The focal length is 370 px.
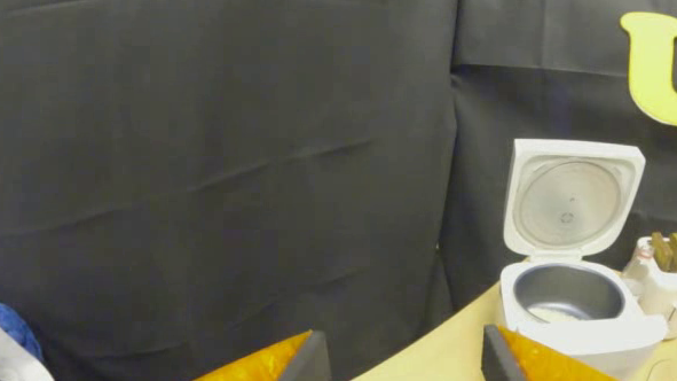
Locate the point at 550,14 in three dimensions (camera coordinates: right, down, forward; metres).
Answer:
(0.585, -0.577, 0.802)

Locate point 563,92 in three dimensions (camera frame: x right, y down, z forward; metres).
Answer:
(0.609, -0.307, 0.834)

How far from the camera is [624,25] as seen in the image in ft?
2.098

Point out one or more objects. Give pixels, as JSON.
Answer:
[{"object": "white rice cooker", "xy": [579, 316]}]

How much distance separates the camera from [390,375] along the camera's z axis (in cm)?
60.4

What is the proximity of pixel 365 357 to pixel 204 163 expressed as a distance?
34.56 inches

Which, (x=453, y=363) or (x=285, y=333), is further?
(x=285, y=333)

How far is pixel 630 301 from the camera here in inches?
18.56

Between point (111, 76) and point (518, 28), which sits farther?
point (518, 28)

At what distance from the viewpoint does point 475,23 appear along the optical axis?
3.220 ft

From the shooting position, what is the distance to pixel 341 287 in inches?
38.88

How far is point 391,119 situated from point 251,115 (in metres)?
0.402

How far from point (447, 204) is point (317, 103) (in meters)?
0.635

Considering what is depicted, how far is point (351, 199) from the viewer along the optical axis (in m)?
0.941

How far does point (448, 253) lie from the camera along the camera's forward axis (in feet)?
4.092

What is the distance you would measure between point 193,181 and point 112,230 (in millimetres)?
198

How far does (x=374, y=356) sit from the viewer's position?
113.6cm

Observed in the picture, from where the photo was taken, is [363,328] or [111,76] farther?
[363,328]
